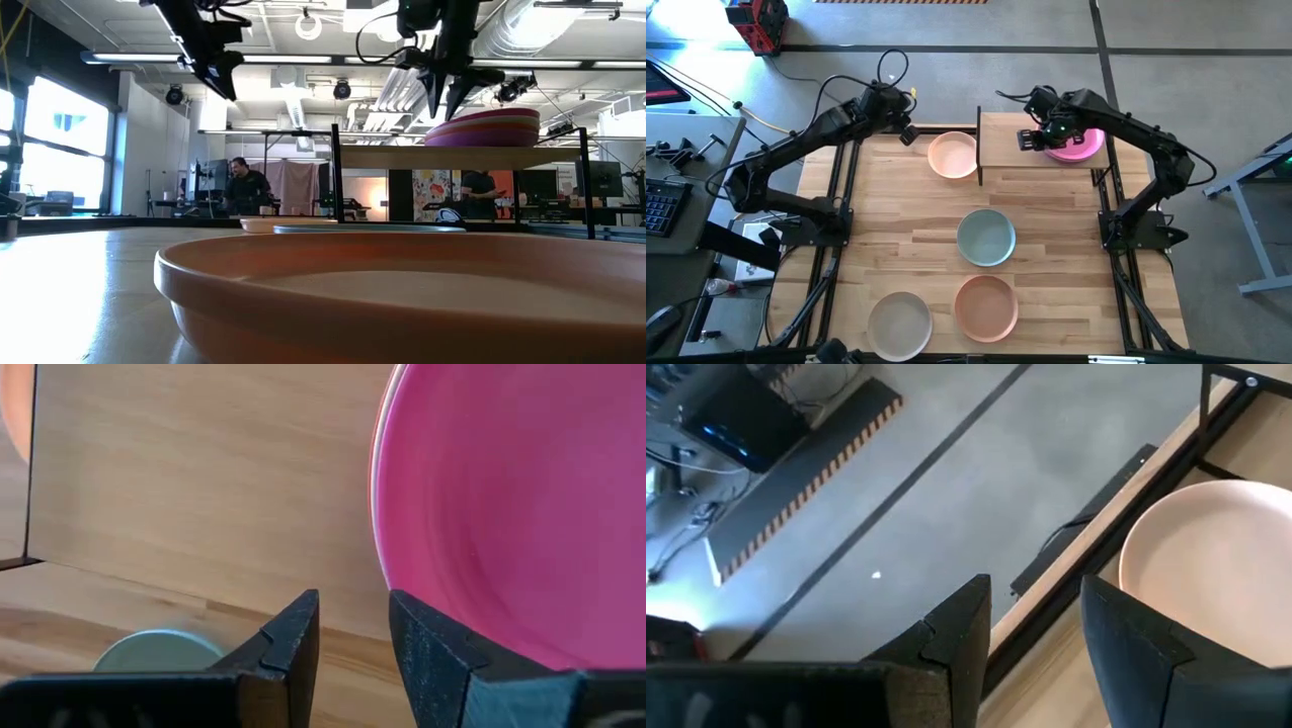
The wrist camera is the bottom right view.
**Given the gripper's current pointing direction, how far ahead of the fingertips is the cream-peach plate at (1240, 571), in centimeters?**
19.7 centimeters

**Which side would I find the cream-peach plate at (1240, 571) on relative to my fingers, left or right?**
right

